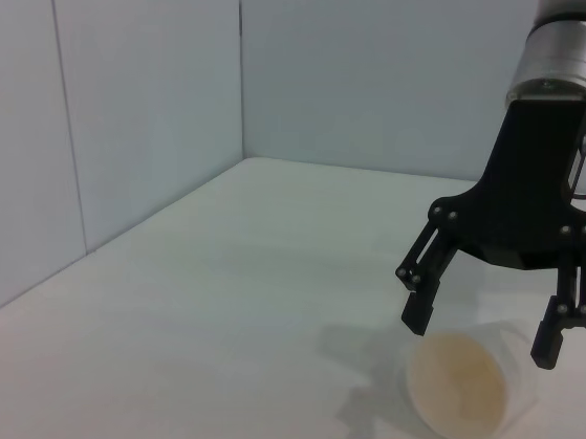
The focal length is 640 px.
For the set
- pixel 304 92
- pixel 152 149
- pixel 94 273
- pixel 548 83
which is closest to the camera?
pixel 548 83

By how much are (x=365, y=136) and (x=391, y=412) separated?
55.8 centimetres

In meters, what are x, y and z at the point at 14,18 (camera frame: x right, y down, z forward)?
(-0.228, -0.165, 0.526)

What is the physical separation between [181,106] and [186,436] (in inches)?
19.24

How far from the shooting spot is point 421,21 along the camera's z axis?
0.849 m

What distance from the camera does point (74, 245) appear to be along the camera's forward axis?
638 millimetres

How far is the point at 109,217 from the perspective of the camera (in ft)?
2.252

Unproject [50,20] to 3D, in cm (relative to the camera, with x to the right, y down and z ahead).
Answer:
(-21.3, -17.5, 56.6)

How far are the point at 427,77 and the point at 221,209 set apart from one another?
0.334 meters

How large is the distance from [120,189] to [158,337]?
23.7 cm

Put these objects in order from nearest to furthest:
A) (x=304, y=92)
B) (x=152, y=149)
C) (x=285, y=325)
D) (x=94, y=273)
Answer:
1. (x=285, y=325)
2. (x=94, y=273)
3. (x=152, y=149)
4. (x=304, y=92)

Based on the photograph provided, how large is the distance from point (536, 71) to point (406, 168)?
0.521 m

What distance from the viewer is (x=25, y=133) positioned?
55.5cm

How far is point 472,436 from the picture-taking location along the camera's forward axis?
1.342 feet

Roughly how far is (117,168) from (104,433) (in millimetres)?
348

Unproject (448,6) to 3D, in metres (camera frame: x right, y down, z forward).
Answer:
(0.197, -0.271, 0.834)

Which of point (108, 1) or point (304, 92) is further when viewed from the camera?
point (304, 92)

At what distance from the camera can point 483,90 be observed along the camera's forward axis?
859 millimetres

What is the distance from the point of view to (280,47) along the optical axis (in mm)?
920

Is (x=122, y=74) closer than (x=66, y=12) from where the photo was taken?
No

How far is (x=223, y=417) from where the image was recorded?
1.396 ft

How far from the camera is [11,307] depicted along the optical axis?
0.553 metres

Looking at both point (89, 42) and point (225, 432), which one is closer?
point (225, 432)
